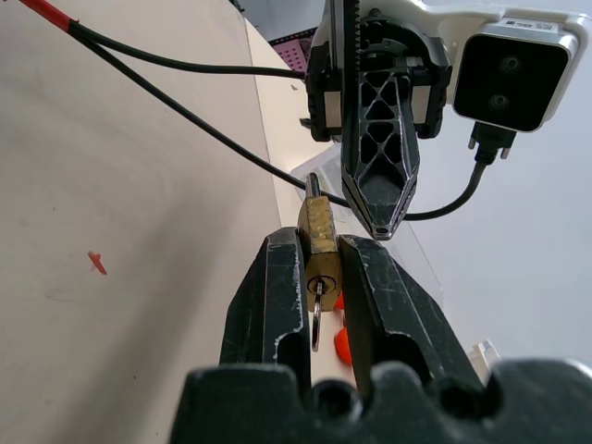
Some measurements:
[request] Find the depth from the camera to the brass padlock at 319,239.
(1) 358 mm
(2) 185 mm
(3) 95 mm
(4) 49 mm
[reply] (3) 95 mm
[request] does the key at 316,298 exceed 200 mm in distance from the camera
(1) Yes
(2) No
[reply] (2) No
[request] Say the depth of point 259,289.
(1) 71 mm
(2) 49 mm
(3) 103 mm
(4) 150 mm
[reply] (1) 71 mm
